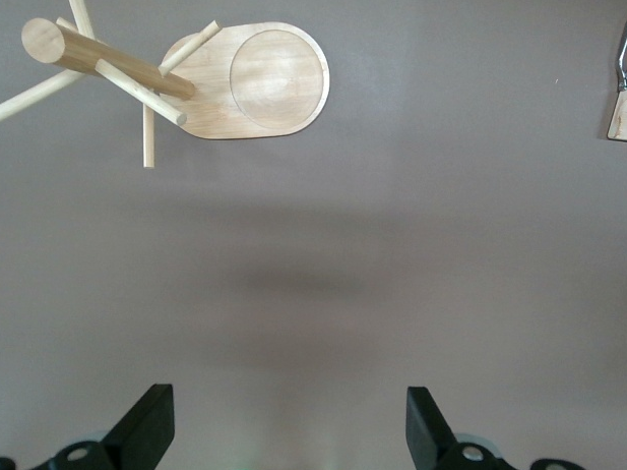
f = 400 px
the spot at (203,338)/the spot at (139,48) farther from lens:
The spot at (203,338)
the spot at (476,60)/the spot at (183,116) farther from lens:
The spot at (476,60)
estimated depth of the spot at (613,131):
0.53 m
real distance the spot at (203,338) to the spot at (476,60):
0.55 m
